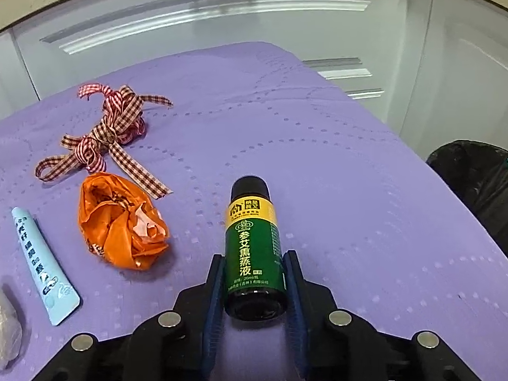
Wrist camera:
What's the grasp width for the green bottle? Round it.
2 centimetres
